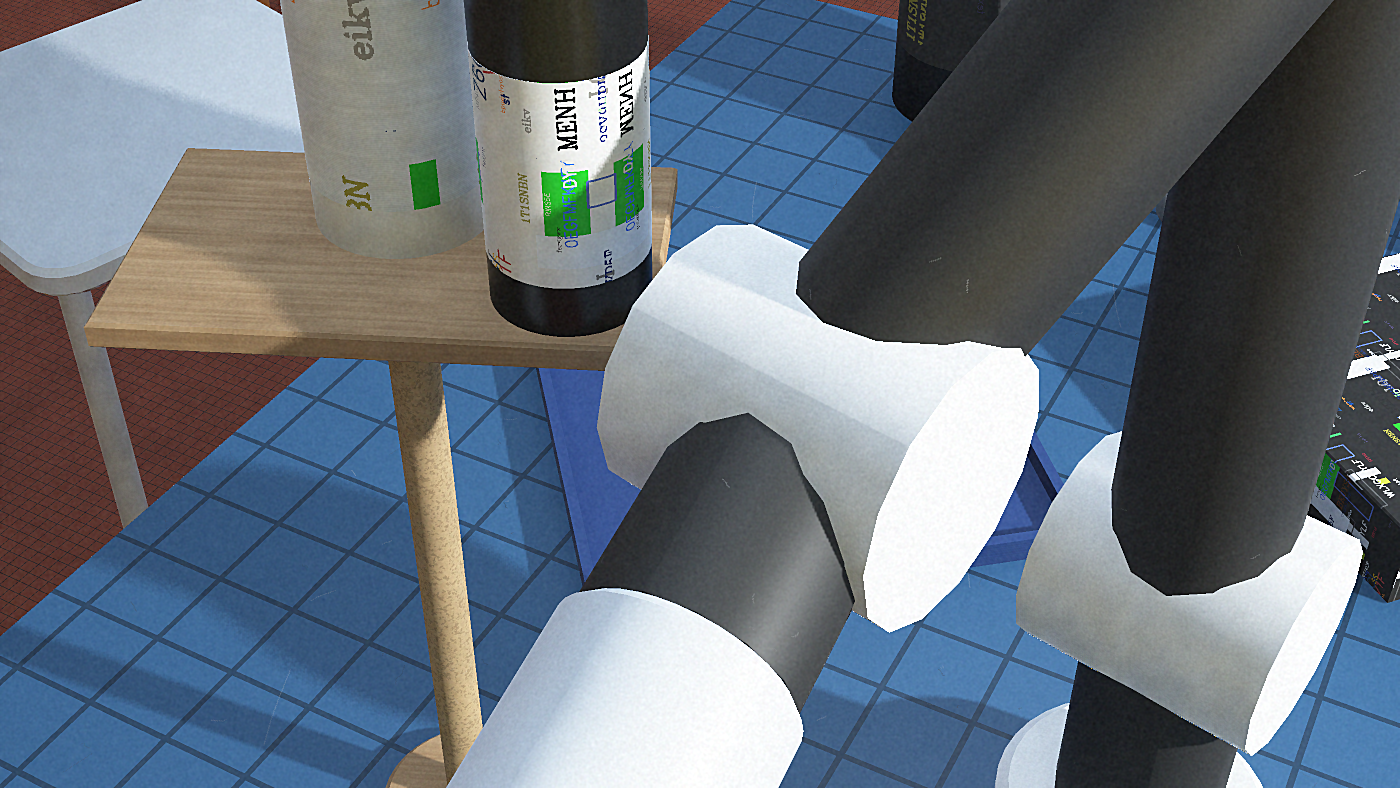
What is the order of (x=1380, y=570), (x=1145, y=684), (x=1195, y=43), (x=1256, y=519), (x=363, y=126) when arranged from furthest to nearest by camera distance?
(x=1380, y=570) → (x=1145, y=684) → (x=1256, y=519) → (x=363, y=126) → (x=1195, y=43)

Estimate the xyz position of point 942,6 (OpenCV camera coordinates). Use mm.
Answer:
(131, -210, 946)

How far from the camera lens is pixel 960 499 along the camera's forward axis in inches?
15.47

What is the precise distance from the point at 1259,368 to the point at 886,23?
697 mm

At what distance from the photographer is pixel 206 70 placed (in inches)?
70.68

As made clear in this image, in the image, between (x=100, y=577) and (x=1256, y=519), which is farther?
(x=100, y=577)

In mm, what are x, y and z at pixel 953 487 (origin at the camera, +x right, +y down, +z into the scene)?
(56, 21, 387)

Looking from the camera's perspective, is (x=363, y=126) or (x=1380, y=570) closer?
(x=363, y=126)

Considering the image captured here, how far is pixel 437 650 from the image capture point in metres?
0.566

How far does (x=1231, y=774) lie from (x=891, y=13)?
2.430 m

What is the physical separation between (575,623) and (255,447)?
0.460m

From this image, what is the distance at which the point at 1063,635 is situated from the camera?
0.521 meters

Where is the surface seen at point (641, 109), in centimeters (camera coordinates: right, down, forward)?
(-1.4, -6.7, 41.3)

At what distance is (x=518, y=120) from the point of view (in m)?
0.402

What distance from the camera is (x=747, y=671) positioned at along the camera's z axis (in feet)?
1.131

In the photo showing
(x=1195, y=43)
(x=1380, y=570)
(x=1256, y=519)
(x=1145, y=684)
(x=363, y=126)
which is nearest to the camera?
(x=1195, y=43)

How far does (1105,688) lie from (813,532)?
0.671 ft

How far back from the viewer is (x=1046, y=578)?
0.514m

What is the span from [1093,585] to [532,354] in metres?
0.181

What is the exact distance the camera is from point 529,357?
1.441 ft

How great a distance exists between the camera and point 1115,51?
0.356m

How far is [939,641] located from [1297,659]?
201 millimetres
